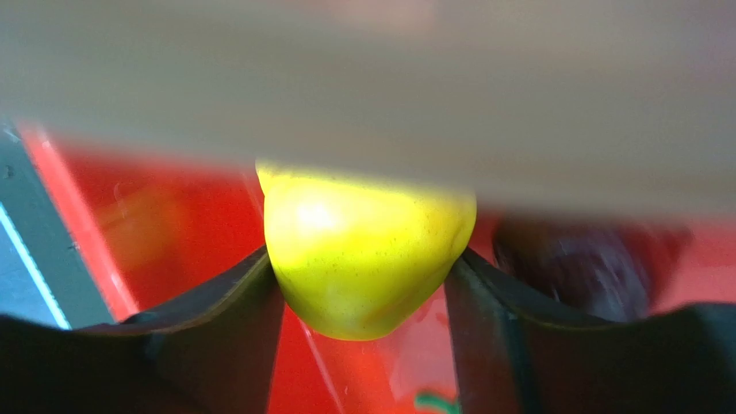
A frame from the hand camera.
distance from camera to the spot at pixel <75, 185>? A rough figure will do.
119 millimetres
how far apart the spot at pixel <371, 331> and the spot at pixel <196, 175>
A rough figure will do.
103 millimetres
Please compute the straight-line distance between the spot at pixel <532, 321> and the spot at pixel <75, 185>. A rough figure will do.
138 millimetres
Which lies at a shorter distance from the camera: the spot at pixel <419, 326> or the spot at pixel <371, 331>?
the spot at pixel <371, 331>
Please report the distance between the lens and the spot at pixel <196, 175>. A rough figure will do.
161 millimetres
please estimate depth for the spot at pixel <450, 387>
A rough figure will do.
186 millimetres
